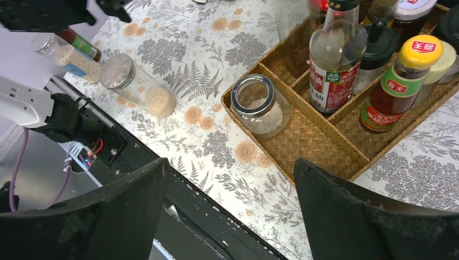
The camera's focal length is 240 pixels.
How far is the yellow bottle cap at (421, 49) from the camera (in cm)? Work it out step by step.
Real size: about 3.2 cm
Edges: (421, 35), (421, 69)
Size in pixels = 69 - 35 = 34 px
Distance from the camera = focal length * real size / size in pixels = 240 * 3.2 / 34 = 22.6 cm
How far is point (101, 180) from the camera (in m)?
0.529
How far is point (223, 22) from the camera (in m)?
0.563
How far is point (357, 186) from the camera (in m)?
0.095
